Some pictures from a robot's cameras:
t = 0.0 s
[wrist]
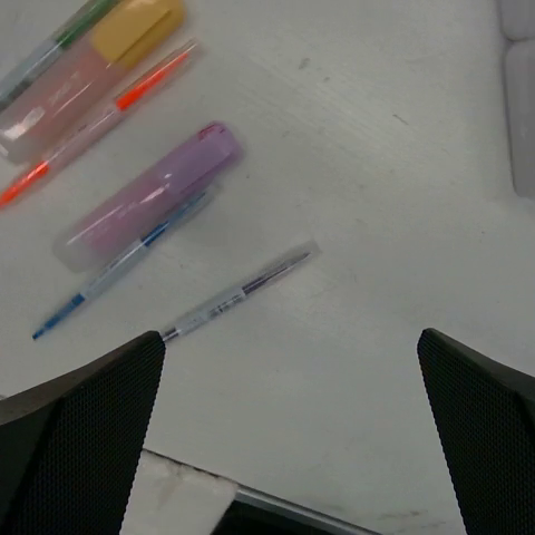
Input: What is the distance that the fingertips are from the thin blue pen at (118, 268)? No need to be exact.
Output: Estimated at 15cm.
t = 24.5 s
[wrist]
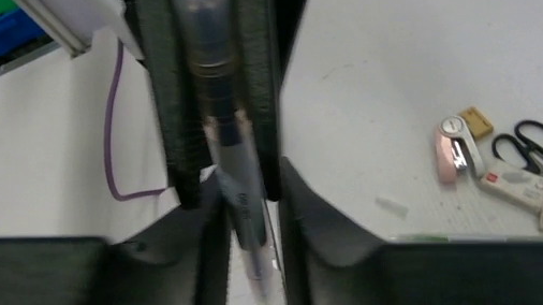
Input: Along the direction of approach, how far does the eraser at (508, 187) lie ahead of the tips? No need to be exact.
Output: Approx. 11cm.
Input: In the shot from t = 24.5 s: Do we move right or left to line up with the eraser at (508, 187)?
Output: right
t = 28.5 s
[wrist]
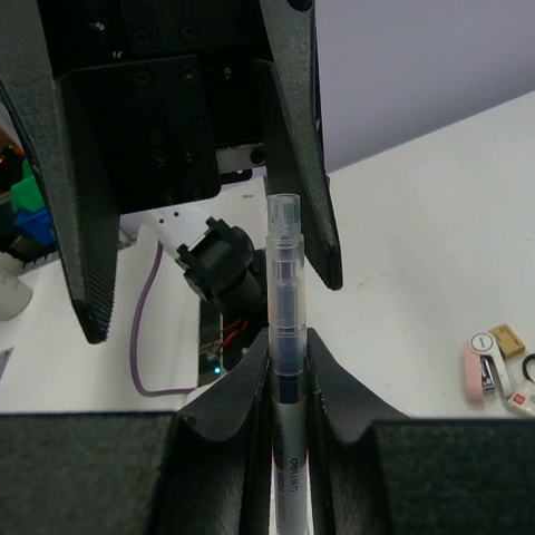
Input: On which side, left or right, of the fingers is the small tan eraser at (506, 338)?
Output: I'm going with right.
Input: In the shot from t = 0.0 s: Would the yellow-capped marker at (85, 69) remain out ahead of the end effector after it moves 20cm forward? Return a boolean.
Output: False
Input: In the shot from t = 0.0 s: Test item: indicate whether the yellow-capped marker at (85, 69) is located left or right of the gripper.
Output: Easy: left.
